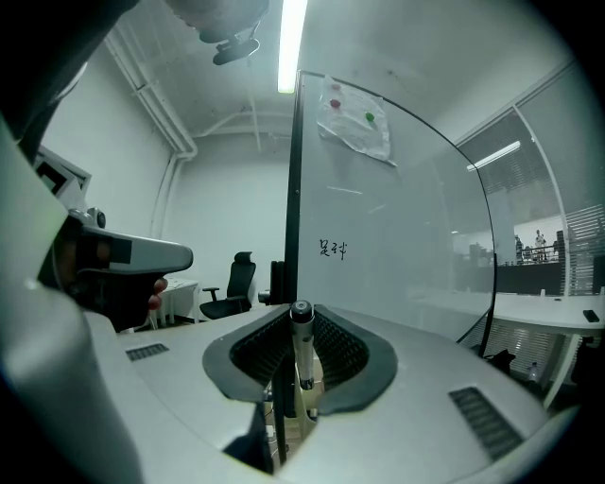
Estimate the distance between the camera and the surface at <189, 166>.

Around 6.7 ft

Need depth of the surface at <302, 141> from the camera.

Around 0.8 ft

Compute the depth of the surface at <219, 214> in camera coordinates.

Around 6.8 ft

